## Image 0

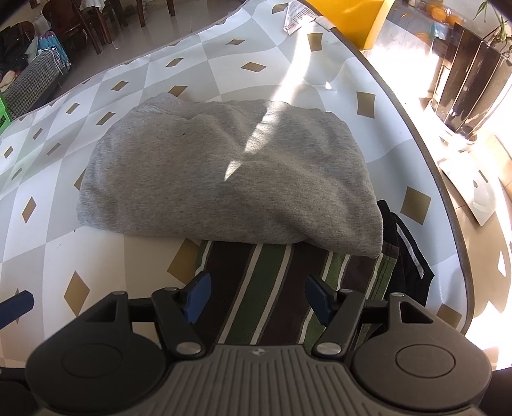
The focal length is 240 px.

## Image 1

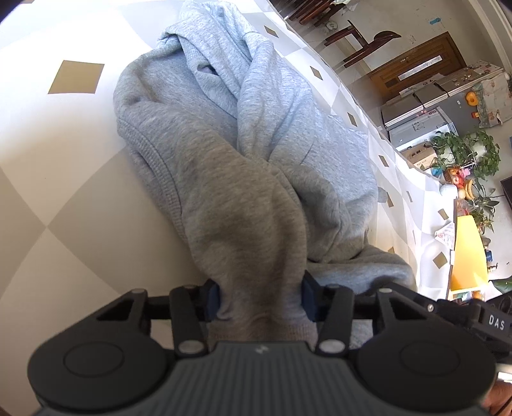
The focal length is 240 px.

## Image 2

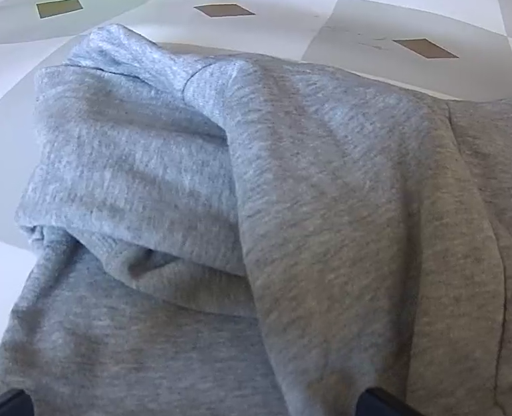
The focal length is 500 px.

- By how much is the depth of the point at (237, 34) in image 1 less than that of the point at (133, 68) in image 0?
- 33.5 centimetres
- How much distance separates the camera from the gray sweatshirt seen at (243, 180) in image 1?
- 13.5 centimetres
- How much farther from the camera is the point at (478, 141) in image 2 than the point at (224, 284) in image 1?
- 8.8 centimetres
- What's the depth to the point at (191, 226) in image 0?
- 22.2 centimetres
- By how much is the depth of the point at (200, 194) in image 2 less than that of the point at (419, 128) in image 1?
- 168.2 centimetres
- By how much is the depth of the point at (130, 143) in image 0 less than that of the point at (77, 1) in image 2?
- 19.1 centimetres
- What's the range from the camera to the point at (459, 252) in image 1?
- 59.8 centimetres
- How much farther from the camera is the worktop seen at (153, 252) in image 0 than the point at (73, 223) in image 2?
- 7.3 centimetres
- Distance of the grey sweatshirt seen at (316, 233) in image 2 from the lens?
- 17.2 centimetres
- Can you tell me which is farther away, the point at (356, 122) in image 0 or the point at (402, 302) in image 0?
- The point at (356, 122) in image 0
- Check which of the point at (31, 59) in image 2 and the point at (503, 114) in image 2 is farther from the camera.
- The point at (31, 59) in image 2
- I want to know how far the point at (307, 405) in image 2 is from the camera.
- 14.3 centimetres
